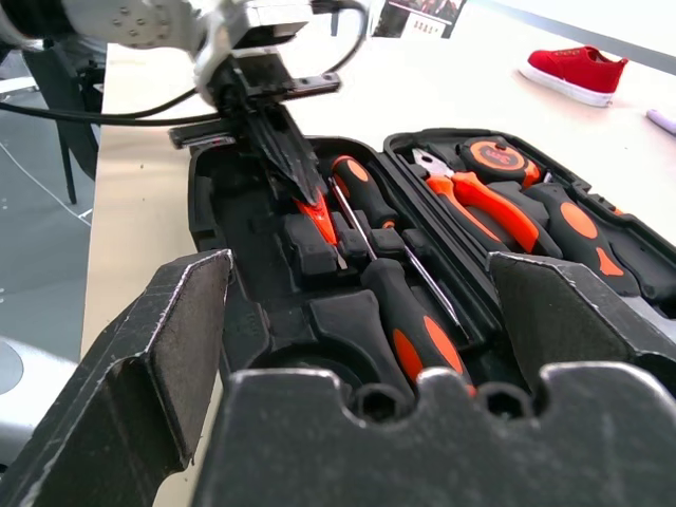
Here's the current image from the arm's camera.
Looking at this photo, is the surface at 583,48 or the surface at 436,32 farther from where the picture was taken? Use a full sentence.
For the surface at 583,48 versus the surface at 436,32, the deeper object is the surface at 436,32.
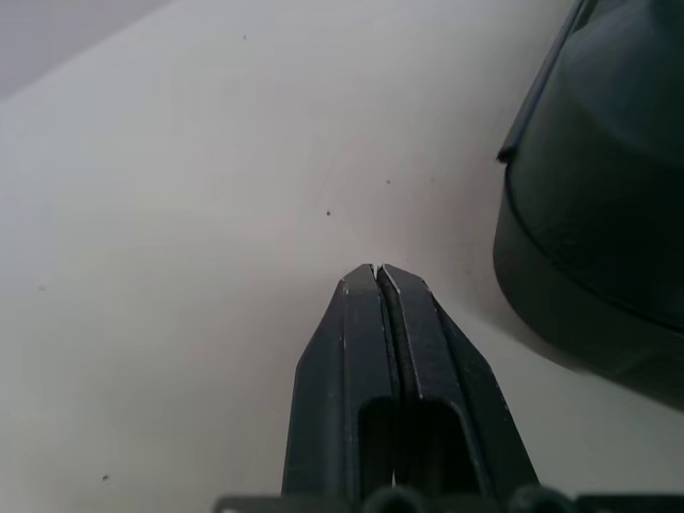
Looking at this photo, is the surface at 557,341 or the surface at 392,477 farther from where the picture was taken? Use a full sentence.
For the surface at 557,341 versus the surface at 392,477, the deeper object is the surface at 557,341.
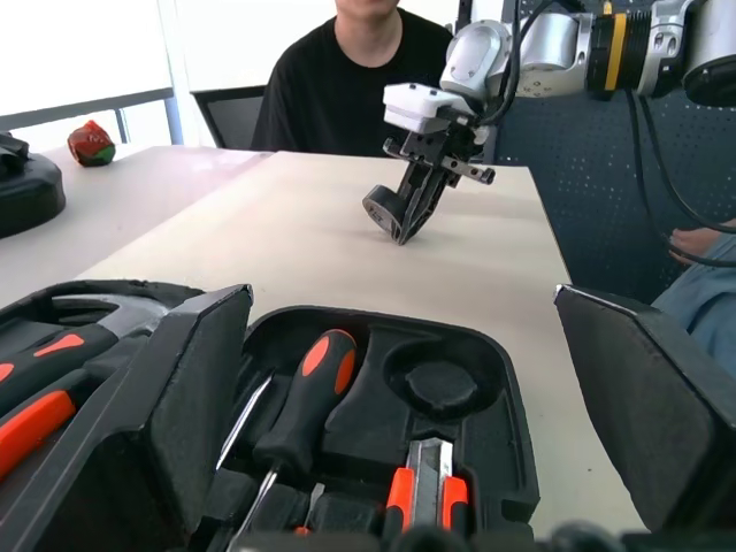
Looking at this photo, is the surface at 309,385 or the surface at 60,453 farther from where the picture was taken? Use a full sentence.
For the surface at 309,385 versus the surface at 60,453, the deeper object is the surface at 309,385.
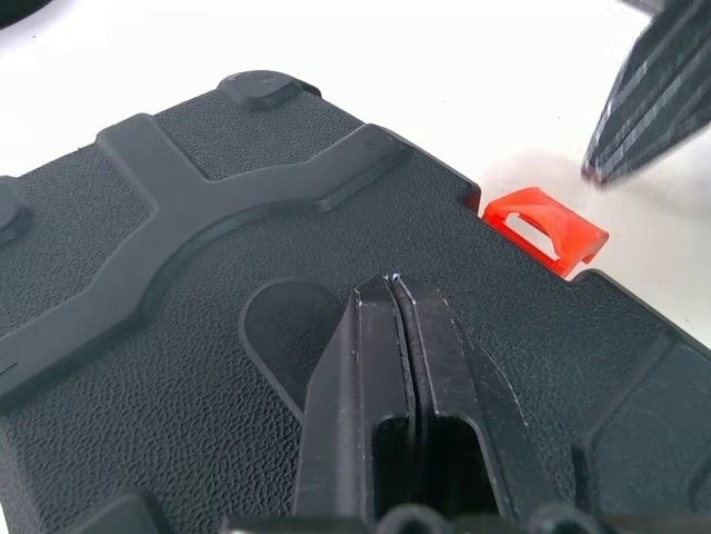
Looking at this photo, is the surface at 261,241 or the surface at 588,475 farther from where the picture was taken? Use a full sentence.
For the surface at 261,241 versus the surface at 588,475, the deeper object is the surface at 261,241.
